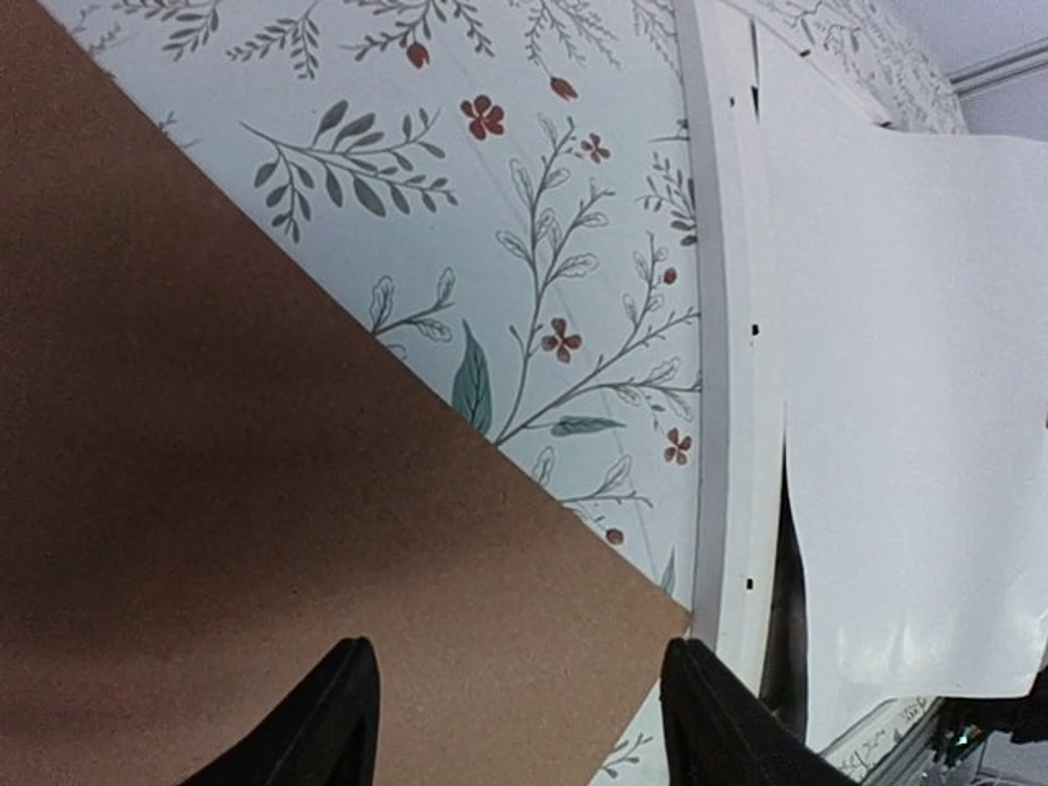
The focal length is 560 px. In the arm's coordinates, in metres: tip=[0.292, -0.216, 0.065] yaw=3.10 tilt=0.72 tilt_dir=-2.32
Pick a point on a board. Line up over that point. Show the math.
Board: pixel (248, 493)
Going straight down, the gripper lands at: (410, 586)
Offset right in the picture ≈ -0.043 m
Offset up in the picture ≈ 0.028 m
Picture right, in the arm's axes = (cos(yaw), sin(yaw)) = (cos(3.10), sin(3.10)) = (-0.999, 0.042)
Picture up, in the arm's axes = (-sin(yaw), cos(yaw)) = (-0.042, -0.999)
Move = offset right × picture right + offset up × picture up = -0.043 × (-0.999, 0.042) + 0.028 × (-0.042, -0.999) = (0.042, -0.030) m
Target = tip + move = (0.292, -0.216) + (0.042, -0.030) = (0.334, -0.246) m
Length of the move = √(0.042² + (-0.030)²) = 0.052 m
Lined up to begin with (within 0.02 m)? 0.052 ≥ 0.02, so no
